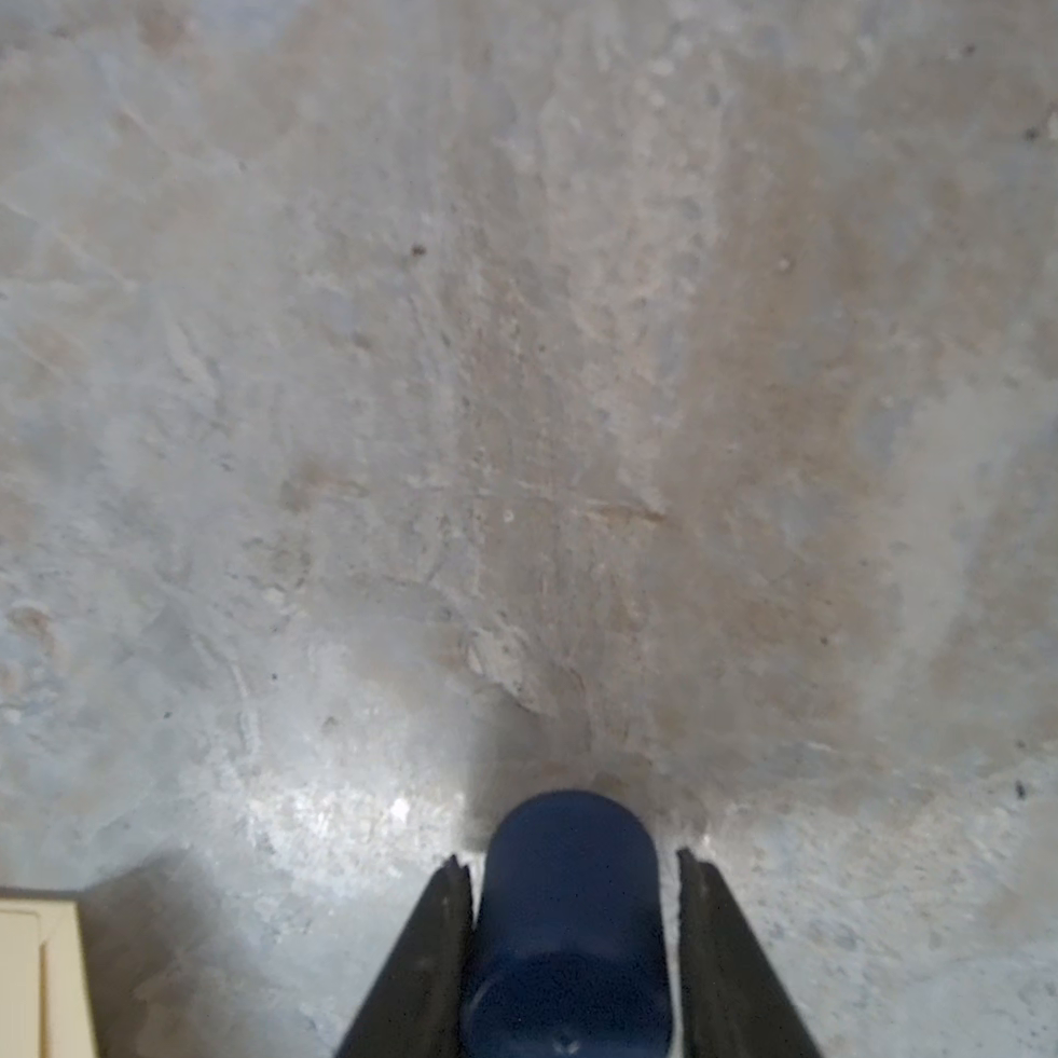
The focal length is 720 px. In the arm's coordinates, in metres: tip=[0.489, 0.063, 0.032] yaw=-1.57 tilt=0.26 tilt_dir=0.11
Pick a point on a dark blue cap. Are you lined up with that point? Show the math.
Dark blue cap: pixel (571, 917)
Spot straight below the gripper: (566, 911)
Offset right in the picture ≈ 0.001 m
Offset up in the picture ≈ 0.007 m
Picture right, in the arm's axes = (cos(yaw), sin(yaw)) = (cos(-1.57), sin(-1.57)) = (0.001, -1.000)
Picture up, in the arm's axes = (-sin(yaw), cos(yaw)) = (1.000, 0.001)
Move = offset right * picture right + offset up * picture up = 0.001 * (0.001, -1.000) + 0.007 * (1.000, 0.001) = (0.007, -0.001) m
New position = tip + move = (0.489, 0.063) + (0.007, -0.001) = (0.496, 0.062) m
Length of the move = sqrt(0.007^2 + (-0.001)^2) = 0.007 m
Lined up (within 0.02 m)? 0.007 < 0.02, so yes
